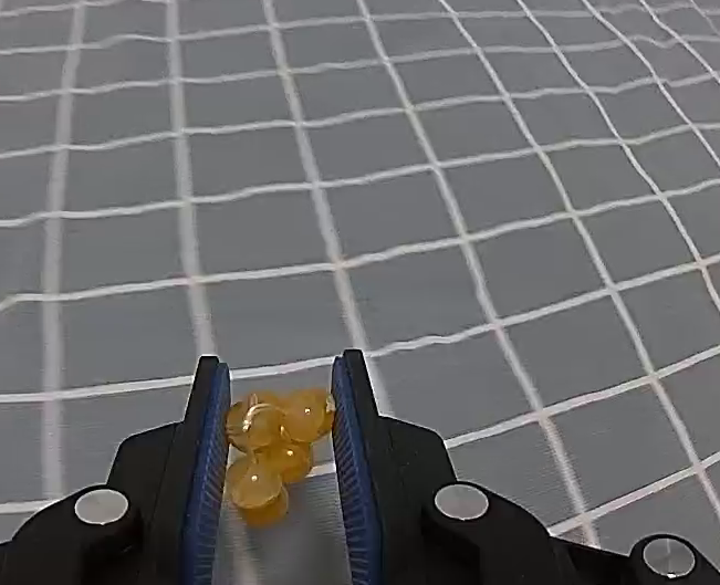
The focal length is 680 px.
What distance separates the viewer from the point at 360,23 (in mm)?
325

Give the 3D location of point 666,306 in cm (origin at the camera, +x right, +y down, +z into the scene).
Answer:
(11.7, 0.8, 24.0)

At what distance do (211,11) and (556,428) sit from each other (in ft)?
0.84

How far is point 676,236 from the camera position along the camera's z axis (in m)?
0.26

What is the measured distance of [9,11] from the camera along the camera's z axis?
30.0cm

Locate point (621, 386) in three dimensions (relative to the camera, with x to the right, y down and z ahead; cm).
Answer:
(8.9, 3.3, 21.9)

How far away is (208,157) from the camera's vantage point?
0.26 m

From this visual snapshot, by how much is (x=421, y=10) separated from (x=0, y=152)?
0.23 metres

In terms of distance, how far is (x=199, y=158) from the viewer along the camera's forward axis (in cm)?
25.5

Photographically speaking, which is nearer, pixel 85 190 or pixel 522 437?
pixel 522 437

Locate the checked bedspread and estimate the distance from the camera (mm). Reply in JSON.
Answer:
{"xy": [173, 23], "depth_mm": 308}

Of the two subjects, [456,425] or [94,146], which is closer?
[456,425]

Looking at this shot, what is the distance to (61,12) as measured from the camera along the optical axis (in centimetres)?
30.3

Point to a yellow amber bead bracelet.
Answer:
[274, 446]

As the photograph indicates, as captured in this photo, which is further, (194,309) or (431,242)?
(431,242)

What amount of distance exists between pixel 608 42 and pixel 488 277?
196mm

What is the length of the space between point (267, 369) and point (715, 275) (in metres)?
0.18

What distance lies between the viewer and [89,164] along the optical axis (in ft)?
0.81

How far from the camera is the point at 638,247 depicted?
0.837 ft
